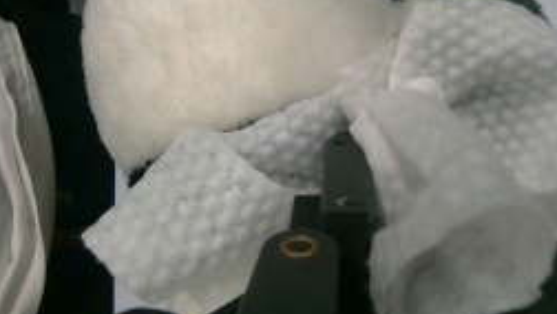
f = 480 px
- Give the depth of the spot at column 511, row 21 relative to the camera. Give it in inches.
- I'd say 3.3 inches.
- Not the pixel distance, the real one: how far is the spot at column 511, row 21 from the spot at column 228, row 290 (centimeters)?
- Around 7.7 centimeters, point to point.
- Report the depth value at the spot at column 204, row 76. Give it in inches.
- It's about 4.7 inches away.
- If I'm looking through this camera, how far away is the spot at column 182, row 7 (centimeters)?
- Depth: 12.7 centimeters.
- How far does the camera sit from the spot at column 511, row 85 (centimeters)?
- 8.7 centimeters.
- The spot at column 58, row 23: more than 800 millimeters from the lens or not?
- no
